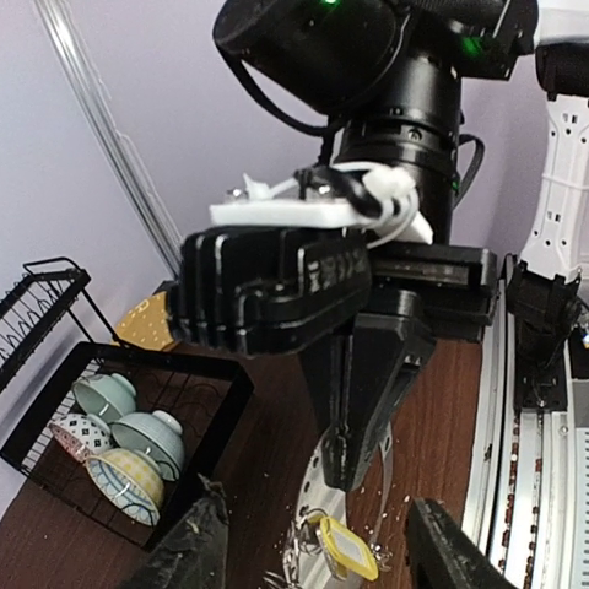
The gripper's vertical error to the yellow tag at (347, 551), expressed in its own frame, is 0.068 m down.
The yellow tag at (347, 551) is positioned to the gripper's right.
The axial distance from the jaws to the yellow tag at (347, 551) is 0.031 m.
